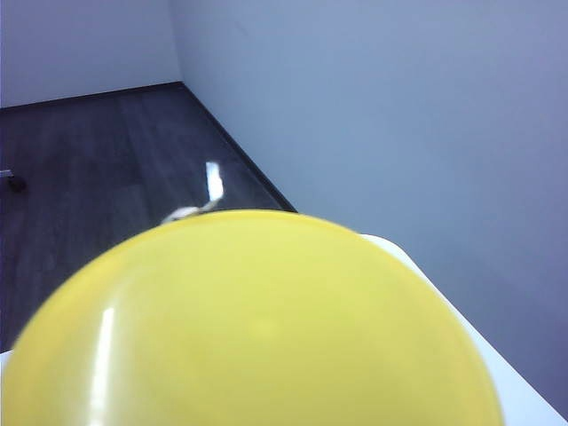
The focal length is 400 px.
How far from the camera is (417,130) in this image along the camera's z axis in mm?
838

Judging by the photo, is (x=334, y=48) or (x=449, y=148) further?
(x=334, y=48)

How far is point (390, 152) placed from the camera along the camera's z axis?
943 mm

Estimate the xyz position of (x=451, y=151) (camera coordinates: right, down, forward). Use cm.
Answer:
(30.7, -11.4, 76.7)

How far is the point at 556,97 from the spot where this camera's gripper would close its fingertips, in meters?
0.63

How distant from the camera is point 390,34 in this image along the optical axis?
33.11 inches

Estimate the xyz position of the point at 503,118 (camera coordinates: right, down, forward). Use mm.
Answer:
(342, -149, 647)

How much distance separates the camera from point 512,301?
2.391ft

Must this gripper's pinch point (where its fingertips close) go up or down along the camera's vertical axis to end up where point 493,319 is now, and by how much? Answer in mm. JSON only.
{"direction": "down", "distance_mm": 170}

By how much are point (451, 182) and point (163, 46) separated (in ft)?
9.77

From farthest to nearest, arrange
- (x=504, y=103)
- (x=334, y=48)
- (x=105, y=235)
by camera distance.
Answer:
(x=105, y=235), (x=334, y=48), (x=504, y=103)

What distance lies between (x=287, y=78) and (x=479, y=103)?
81.1 centimetres

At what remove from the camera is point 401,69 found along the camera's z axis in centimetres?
83.7

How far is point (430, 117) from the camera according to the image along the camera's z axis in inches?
31.21

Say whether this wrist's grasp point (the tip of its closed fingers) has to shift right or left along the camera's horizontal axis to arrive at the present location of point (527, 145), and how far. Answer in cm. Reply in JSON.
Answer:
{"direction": "right", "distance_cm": 37.4}

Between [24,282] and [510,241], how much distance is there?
5.154ft

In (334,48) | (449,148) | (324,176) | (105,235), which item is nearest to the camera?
(449,148)

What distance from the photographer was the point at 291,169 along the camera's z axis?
1.54m

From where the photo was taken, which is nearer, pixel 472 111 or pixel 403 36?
pixel 472 111

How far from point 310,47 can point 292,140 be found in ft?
1.20

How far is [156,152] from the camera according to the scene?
239.7 centimetres

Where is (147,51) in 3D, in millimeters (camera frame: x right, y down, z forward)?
(-1094, -1237, 3140)

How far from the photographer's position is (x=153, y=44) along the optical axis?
10.270ft

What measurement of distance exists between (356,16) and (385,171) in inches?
14.26

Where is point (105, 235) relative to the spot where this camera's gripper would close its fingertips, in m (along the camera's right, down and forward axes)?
(-0.764, 0.063, 1.608)

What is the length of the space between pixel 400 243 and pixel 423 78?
0.40 metres

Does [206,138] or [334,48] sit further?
[206,138]
